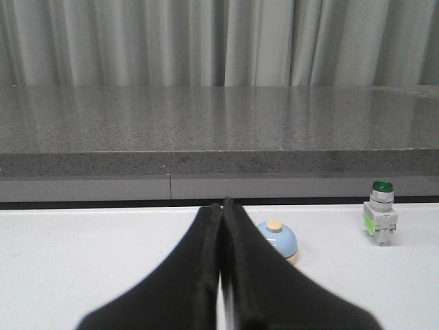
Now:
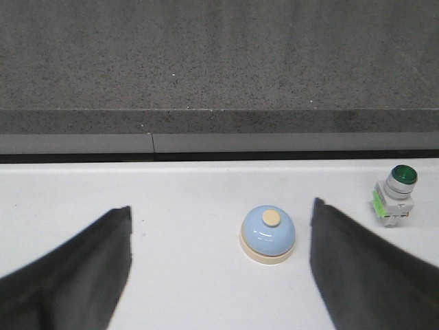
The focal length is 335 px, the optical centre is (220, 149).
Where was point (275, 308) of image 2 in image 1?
hidden
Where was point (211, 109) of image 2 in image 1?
[220, 150]
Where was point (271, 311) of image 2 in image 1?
hidden
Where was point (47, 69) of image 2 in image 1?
[90, 133]
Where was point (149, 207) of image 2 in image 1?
[166, 234]
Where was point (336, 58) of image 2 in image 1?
[319, 127]
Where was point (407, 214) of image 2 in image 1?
[394, 228]
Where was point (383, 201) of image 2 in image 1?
[371, 216]
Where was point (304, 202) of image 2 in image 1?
[304, 230]
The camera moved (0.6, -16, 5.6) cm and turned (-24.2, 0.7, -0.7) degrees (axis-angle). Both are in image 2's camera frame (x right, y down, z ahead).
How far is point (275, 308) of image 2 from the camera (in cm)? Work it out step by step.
Match in image 1: hidden, so can't triangulate
Estimated depth ≈ 34.0 cm
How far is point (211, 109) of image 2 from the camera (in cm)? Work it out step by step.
Match in image 1: (220, 150)
Lens distortion: small
Corrected for the turn = (220, 150) rotated by (24.2, -0.7, 0.7) degrees = (217, 0)
Disparity in y = 0 − 109 = -109 px
Pixels from centre = 0 − 149 = -149 px
Depth = (focal length × move down − pixels from centre × move ahead) ÷ disparity = (335 × (-16) − (-149) × 5.6) ÷ (-109) = (-5360 − (-834.4)) ÷ (-109) = -4525.6 ÷ (-109) = 41.5 cm
